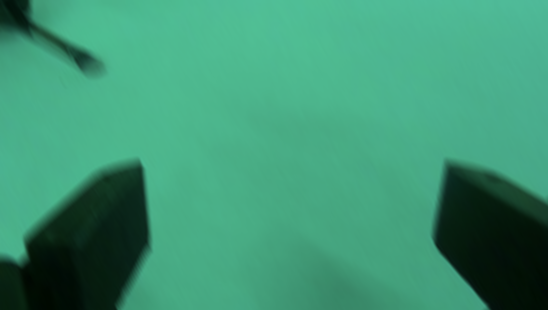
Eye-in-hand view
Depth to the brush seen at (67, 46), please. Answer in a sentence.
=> Relative to the camera, the brush seen at (67, 46) sits at a depth of 20.1 centimetres.
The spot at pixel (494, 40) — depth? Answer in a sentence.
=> The spot at pixel (494, 40) appears at a camera distance of 21.4 centimetres.
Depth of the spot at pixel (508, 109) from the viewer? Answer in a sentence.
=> Seen from the camera, the spot at pixel (508, 109) lies at a depth of 18.3 centimetres.
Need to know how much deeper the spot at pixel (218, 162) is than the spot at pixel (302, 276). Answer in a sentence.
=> With the spot at pixel (302, 276) set to zero depth, the spot at pixel (218, 162) sits at 2.8 centimetres.
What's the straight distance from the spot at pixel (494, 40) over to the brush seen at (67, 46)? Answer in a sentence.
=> The vector from the spot at pixel (494, 40) to the brush seen at (67, 46) has a length of 23.8 centimetres.
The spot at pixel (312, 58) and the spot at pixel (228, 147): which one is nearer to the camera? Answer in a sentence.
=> Depth-wise, of the spot at pixel (312, 58) and the spot at pixel (228, 147), the nearer is the spot at pixel (228, 147).
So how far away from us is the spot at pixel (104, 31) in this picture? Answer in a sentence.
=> The distance between the lens and the spot at pixel (104, 31) is 21.5 centimetres.
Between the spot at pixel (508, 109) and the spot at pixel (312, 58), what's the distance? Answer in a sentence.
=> The Euclidean distance from the spot at pixel (508, 109) to the spot at pixel (312, 58) measures 9.8 centimetres.
